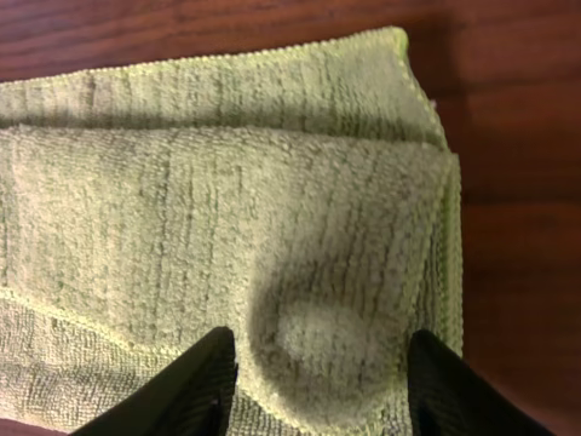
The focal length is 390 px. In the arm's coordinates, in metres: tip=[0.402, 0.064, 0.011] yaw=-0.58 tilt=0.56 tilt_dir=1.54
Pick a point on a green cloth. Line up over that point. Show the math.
Green cloth: pixel (183, 195)
Where the gripper would land: (320, 360)
Offset right in the image ~ -0.045 m
Offset up in the image ~ 0.042 m
Image right, in the arm's axes = (cos(yaw), sin(yaw)) = (cos(-0.58), sin(-0.58)) = (0.836, -0.548)
Image up, in the arm's axes = (-sin(yaw), cos(yaw)) = (0.548, 0.836)
Move = offset right * image right + offset up * image up = -0.045 * (0.836, -0.548) + 0.042 * (0.548, 0.836) = (-0.015, 0.060) m
Goal = tip + move = (0.402, 0.064) + (-0.015, 0.060) = (0.387, 0.124) m
Distance to move = sqrt((-0.015)**2 + 0.060**2) = 0.062 m
Lined up before moving (within 0.02 m)? 0.062 >= 0.02, so no
